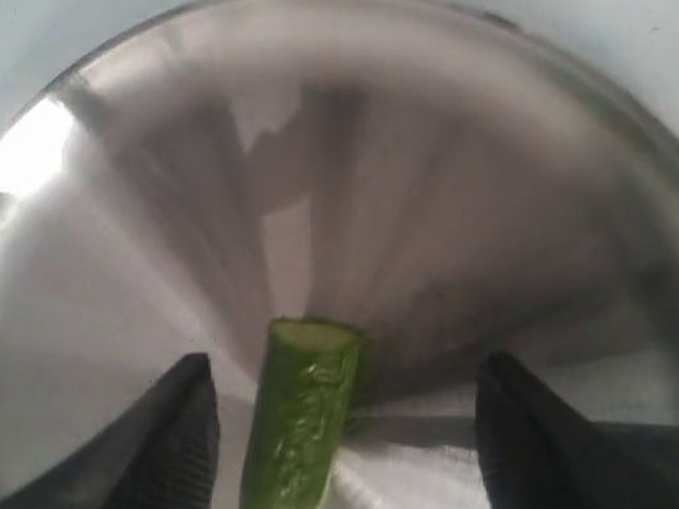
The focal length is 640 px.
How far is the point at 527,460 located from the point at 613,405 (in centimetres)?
8.2

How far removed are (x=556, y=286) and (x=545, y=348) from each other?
0.016 metres

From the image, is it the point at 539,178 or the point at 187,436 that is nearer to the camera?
the point at 187,436

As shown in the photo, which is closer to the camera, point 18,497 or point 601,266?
point 18,497

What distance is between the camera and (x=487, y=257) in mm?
173

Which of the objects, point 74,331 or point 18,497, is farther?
point 74,331

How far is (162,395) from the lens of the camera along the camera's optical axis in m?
0.098

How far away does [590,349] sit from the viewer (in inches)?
6.45

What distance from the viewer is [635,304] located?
6.33 inches

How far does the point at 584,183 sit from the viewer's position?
0.166 metres

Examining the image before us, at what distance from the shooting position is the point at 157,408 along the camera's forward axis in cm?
9.5

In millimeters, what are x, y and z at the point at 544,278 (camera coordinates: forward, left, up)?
(168, -54, -6)

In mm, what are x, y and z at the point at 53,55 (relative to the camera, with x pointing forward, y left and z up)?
(237, 106, 74)

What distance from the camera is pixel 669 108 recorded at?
16.8 cm

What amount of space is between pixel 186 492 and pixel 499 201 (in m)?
0.111

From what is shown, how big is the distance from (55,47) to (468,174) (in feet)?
0.537

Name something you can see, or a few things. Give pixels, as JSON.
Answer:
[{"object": "plate", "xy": [443, 140]}, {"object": "vegetable", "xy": [296, 440]}]

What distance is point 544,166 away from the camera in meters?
0.170
